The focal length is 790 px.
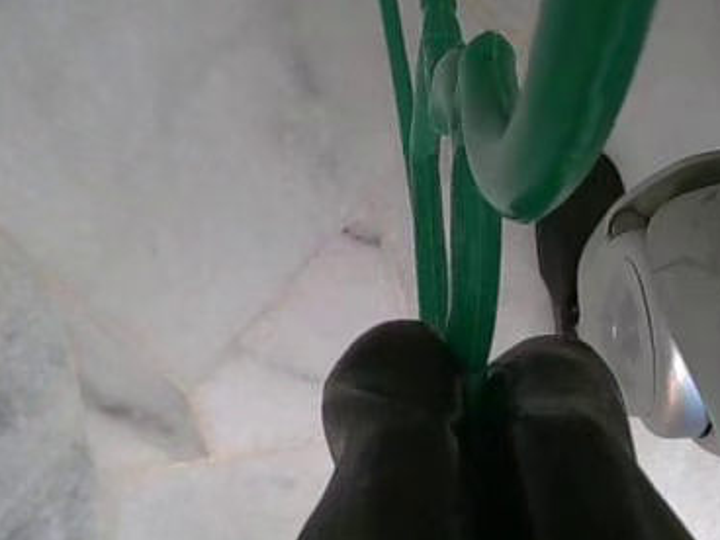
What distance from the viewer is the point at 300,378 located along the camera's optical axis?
0.645 m

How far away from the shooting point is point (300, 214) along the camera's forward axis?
2.044 feet

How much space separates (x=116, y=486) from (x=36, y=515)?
8.2 centimetres

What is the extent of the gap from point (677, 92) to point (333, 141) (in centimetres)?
25.4

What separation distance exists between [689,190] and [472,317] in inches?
8.99

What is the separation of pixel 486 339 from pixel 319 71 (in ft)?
1.748

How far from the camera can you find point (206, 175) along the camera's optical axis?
631 mm

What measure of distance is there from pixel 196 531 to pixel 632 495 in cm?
66.7

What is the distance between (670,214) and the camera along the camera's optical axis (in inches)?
10.62

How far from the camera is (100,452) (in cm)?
68.0

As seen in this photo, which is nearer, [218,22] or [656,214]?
[656,214]

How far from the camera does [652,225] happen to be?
288 mm

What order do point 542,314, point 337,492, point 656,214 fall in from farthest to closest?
point 542,314, point 656,214, point 337,492

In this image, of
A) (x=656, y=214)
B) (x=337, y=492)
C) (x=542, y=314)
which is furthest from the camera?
(x=542, y=314)

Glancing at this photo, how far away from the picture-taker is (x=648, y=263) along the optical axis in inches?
11.29

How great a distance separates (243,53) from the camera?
2.009 ft

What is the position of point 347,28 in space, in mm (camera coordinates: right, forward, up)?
(-8, 596, 174)

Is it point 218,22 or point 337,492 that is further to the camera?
point 218,22

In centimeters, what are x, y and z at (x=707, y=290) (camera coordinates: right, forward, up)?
(9.2, 20.6, -0.6)

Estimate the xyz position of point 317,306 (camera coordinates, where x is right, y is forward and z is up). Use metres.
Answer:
(-0.033, 0.632, -0.030)

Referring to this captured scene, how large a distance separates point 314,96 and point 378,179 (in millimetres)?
77

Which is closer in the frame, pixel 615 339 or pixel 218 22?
pixel 615 339

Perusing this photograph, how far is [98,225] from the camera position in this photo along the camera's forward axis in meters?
0.652
